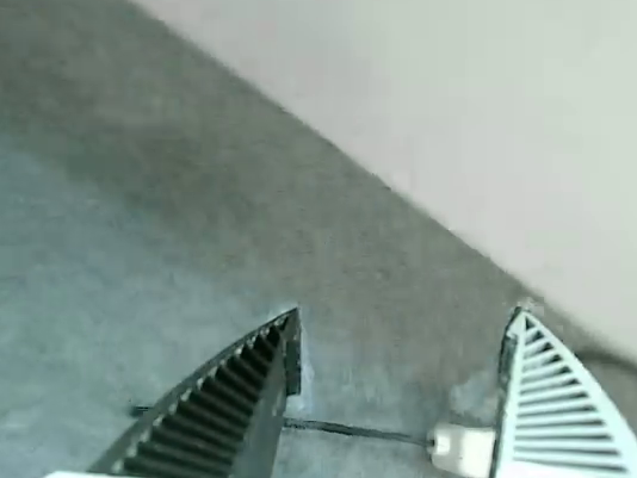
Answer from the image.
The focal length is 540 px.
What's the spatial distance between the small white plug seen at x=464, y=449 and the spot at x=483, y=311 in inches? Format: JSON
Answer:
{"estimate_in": 3.5}
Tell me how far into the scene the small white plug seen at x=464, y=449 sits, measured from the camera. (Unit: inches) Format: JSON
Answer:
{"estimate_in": 9.0}
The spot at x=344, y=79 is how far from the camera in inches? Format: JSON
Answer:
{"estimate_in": 12.2}
